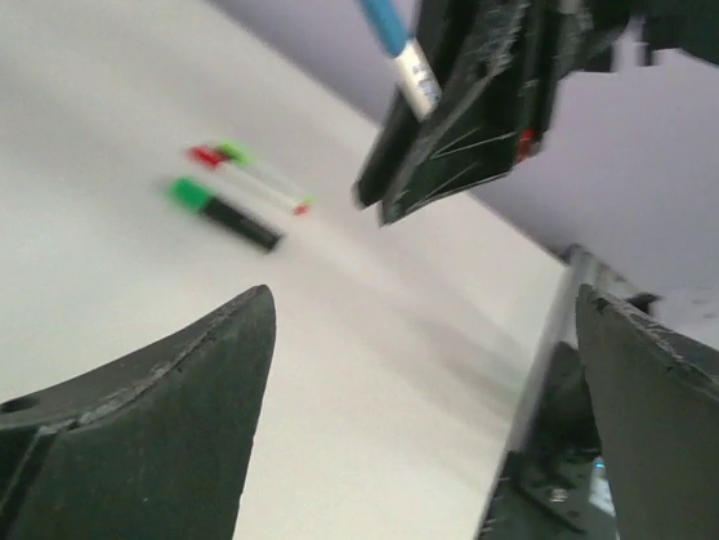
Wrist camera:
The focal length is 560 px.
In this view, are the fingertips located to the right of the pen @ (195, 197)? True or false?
true
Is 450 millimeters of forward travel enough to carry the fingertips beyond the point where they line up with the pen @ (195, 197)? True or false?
true
